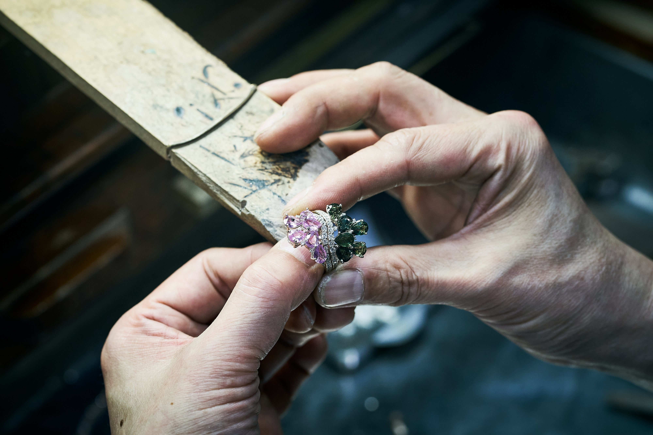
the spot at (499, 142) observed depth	29.0 cm
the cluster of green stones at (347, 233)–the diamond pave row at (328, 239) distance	0.7 cm
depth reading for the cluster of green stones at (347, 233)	25.2 cm
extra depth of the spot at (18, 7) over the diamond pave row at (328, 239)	4.8 cm
